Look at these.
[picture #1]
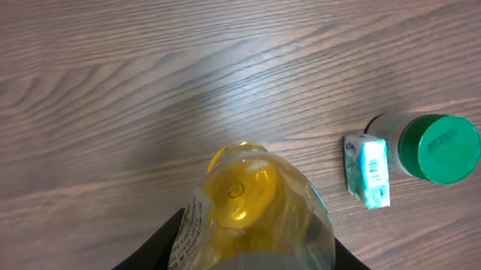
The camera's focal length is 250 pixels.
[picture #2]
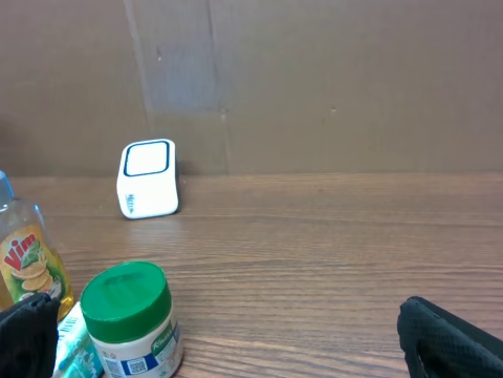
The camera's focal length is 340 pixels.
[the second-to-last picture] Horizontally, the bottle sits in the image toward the right.
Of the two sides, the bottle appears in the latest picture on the left.
